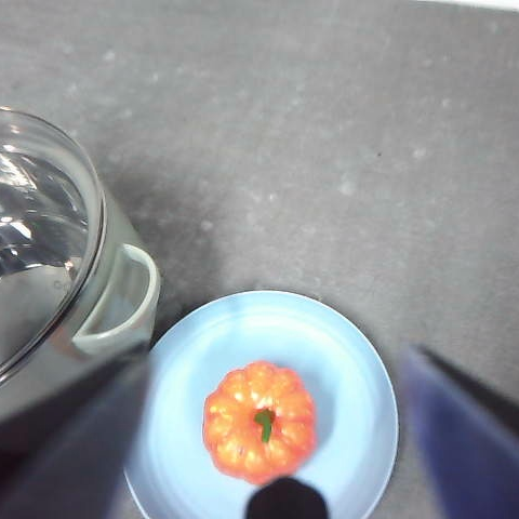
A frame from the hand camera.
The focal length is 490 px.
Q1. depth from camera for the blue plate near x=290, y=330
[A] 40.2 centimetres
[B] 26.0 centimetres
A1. A

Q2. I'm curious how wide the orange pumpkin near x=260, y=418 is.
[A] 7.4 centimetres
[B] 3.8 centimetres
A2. A

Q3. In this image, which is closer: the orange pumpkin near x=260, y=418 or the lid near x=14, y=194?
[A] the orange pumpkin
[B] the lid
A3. A

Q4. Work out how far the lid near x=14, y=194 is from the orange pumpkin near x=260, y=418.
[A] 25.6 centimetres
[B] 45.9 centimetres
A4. A

